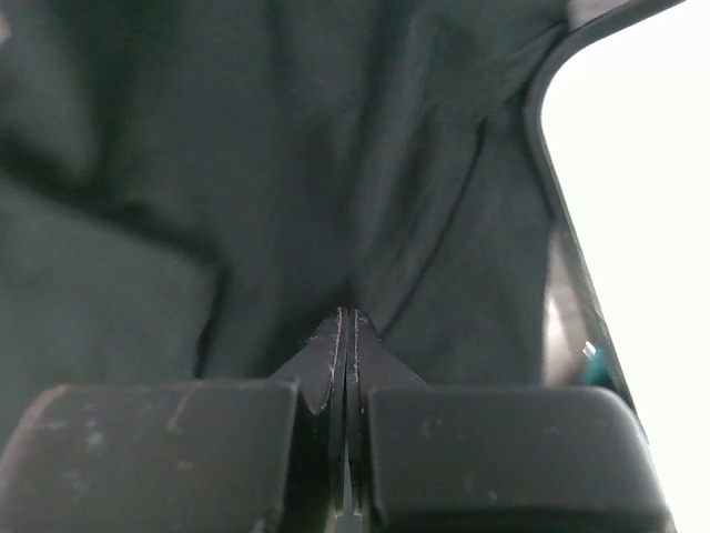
What distance is the surface at (48, 126) from the camera at?
[A] 0.206 m [B] 0.342 m [C] 0.125 m
[C]
Estimate how far from the lens the surface at (493, 110) is.
[A] 0.138 m [B] 0.263 m [C] 0.073 m
[A]
Which of the two, the surface at (296, 50) or the surface at (640, 347), is further from the camera?
[A] the surface at (296, 50) [B] the surface at (640, 347)
[B]
The surface at (118, 167) — depth?
[A] 0.277 m [B] 0.132 m
[B]
